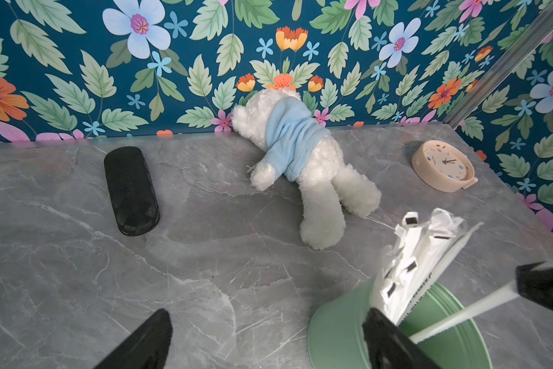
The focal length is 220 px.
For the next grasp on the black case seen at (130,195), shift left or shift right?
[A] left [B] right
A
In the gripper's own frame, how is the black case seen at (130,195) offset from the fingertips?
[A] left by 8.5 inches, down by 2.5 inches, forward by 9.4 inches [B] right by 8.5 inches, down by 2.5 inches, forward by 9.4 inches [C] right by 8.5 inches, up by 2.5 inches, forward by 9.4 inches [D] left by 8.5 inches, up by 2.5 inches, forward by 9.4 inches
A
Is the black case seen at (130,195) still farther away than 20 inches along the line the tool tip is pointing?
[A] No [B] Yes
A
